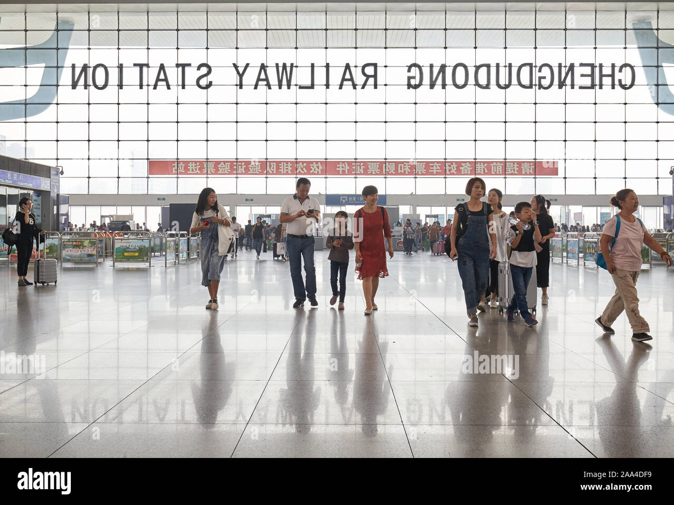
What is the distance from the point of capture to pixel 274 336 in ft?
17.2

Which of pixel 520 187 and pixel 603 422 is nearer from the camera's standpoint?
pixel 603 422

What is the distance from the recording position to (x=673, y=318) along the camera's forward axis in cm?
629

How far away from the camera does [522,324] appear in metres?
6.08

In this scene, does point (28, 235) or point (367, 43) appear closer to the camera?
point (28, 235)

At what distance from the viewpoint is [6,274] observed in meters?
13.2

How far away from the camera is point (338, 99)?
29.5 metres

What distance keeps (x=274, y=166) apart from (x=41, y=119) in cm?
1221

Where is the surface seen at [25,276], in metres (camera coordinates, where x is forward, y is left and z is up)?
(10.41, 5.64, -0.43)

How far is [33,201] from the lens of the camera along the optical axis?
22.5 meters

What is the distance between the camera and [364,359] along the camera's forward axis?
420 cm

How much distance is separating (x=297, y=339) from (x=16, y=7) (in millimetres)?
29197

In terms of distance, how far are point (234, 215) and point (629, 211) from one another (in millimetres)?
27125

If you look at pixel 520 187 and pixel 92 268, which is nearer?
pixel 92 268

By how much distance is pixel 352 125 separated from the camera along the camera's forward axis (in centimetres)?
2953

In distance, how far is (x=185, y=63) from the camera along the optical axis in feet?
96.5

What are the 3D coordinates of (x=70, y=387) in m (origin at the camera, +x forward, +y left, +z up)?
(3.41, 1.58, -0.80)

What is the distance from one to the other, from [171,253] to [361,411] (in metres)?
16.3

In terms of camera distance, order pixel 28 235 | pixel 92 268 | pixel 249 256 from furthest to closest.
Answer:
pixel 249 256, pixel 92 268, pixel 28 235

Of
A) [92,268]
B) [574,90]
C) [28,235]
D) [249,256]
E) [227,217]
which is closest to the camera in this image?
[227,217]

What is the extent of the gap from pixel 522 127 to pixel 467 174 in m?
3.52

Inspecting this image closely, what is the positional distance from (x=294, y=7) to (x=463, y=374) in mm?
26846

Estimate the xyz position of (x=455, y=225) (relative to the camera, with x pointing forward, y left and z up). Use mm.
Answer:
(6138, -1258, 284)
